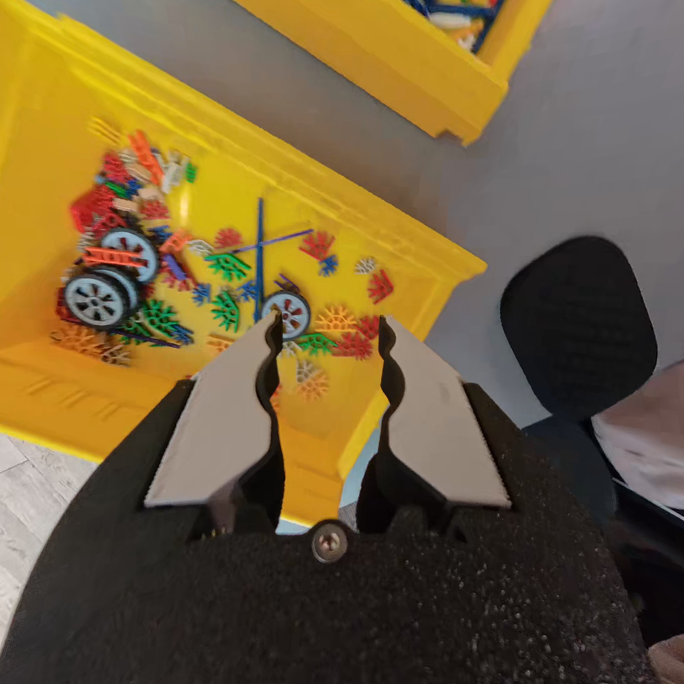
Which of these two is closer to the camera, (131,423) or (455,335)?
(131,423)

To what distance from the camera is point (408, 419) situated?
0.265 feet

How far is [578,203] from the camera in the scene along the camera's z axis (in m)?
0.293

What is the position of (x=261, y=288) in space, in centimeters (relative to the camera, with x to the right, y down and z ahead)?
(-7.0, -4.6, 26.2)

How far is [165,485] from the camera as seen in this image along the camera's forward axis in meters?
0.063

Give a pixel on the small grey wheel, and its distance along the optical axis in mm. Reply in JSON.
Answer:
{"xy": [292, 314], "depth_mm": 270}

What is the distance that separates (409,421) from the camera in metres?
0.081

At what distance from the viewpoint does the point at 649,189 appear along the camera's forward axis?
298 mm

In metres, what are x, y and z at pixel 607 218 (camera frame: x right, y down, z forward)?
(0.251, -0.117, 0.300)

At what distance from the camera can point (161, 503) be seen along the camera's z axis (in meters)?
0.060

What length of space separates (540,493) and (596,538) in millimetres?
10

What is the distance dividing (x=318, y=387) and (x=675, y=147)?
1.294 feet

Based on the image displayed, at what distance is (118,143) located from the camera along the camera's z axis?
228 mm

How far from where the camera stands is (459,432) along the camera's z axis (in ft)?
0.254

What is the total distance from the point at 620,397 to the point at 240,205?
41.7cm

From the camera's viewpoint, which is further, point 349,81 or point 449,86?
point 349,81

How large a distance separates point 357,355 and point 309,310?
0.063m

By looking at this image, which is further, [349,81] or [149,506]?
[349,81]
